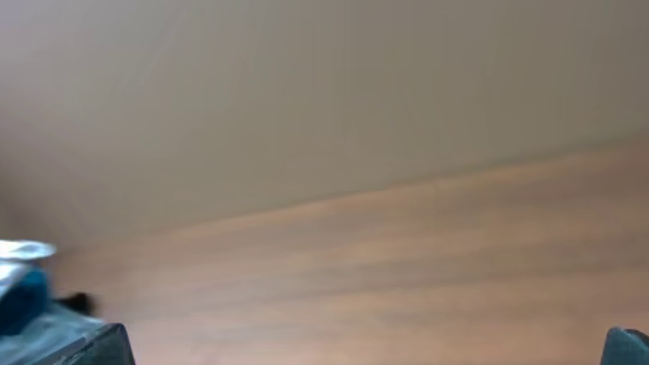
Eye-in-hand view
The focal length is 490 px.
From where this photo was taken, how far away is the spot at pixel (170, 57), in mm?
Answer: 703
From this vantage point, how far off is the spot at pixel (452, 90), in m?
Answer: 0.582
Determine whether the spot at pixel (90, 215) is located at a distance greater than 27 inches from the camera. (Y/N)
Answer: Y
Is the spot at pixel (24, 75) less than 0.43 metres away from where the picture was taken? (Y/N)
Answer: N
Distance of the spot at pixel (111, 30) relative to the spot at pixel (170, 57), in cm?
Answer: 9.3
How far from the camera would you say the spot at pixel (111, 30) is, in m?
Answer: 0.714
